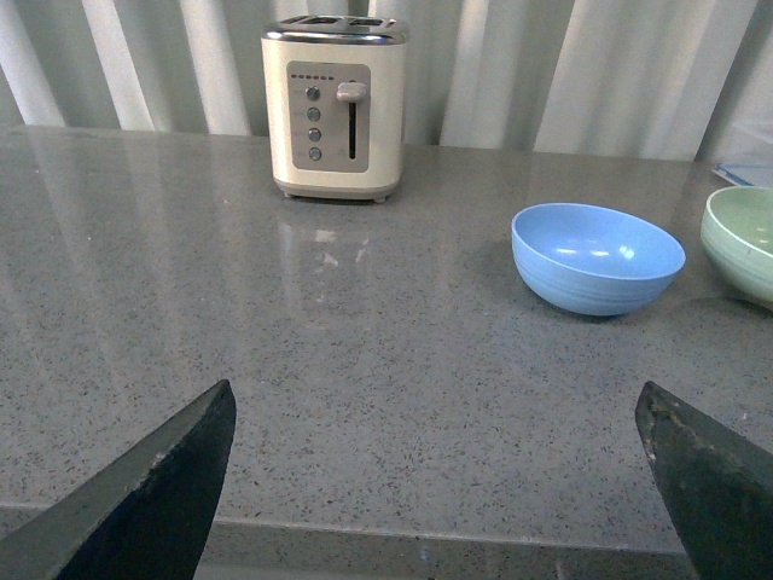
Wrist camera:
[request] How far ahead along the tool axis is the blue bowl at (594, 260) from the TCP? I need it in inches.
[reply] Looks like 12.5in.
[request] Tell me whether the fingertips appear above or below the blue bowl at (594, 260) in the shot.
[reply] In the shot, the fingertips are below the blue bowl at (594, 260).
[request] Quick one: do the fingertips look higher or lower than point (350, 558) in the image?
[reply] In the image, the fingertips appear higher than point (350, 558).
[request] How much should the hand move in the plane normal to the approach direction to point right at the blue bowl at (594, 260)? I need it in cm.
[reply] The gripper should go 18.1cm right and 12.0cm down.
